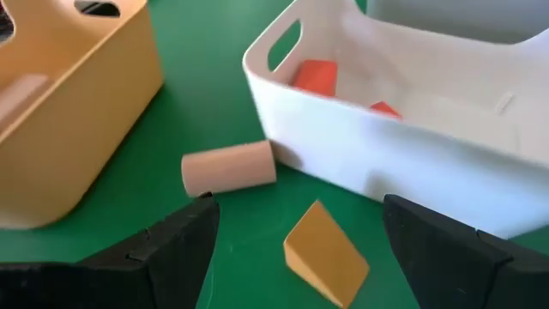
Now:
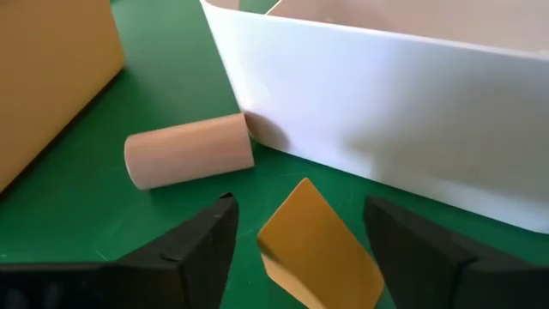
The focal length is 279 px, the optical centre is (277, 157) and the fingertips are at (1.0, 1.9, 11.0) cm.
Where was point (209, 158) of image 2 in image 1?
[244, 176]
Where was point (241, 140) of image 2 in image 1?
[268, 163]
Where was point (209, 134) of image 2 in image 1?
[244, 158]
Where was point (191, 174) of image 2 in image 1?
[229, 187]
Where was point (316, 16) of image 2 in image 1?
[329, 49]
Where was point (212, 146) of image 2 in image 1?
[246, 167]
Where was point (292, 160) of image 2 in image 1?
[305, 178]
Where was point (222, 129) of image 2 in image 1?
[255, 154]
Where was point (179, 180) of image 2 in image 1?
[220, 191]
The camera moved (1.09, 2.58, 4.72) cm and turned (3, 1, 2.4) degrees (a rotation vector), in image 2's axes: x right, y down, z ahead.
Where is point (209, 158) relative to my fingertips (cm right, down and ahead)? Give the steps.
Same point in image 1: (244, 176)
Lens distortion: small
With the camera's turn undone = (244, 176) rotated by (-3, -1, -2.4) degrees = (240, 192)
Shift in y = 192 - 158 = 34 px
Pixels from centre = 192 - 157 = 35 px
Depth = (focal length × move down - pixels from centre × move ahead) / shift = (279 × 2.58 - 35 × 4.72) / 34 = (719.82 - 165.2) / 34 = 554.62 / 34 = 16.3 cm
Right of the camera = (x - centre x) × depth / focal length = (209 - 277) × 16.3 / 279 = -4.0 cm
Down from the camera = (y - centre y) × depth / focal length = (158 - 157) × 16.3 / 279 = 0.1 cm
Offset = (right, down, depth) - fingertips = (-4.0, 0.1, 16.3) - (1.0, 1.9, 11.0) = (-5.0, -1.8, 5.3) cm
Between the fingers? no
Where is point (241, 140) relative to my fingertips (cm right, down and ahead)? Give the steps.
Same point in image 1: (268, 163)
Lens distortion: small
With the camera's turn undone = (268, 163) rotated by (-3, -1, -2.4) degrees = (264, 178)
Shift in y = 178 - 140 = 38 px
Pixels from centre = 178 - 157 = 21 px
Depth = (focal length × move down - pixels from centre × move ahead) / shift = (279 × 2.58 - 21 × 4.72) / 38 = (719.82 - 99.12) / 38 = 620.7 / 38 = 16.3 cm
Right of the camera = (x - centre x) × depth / focal length = (241 - 277) × 16.3 / 279 = -2.1 cm
Down from the camera = (y - centre y) × depth / focal length = (140 - 157) × 16.3 / 279 = -1.0 cm
Offset = (right, down, depth) - fingertips = (-2.1, -1.0, 16.3) - (1.0, 1.9, 11.0) = (-3.1, -2.9, 5.3) cm
Between the fingers? no
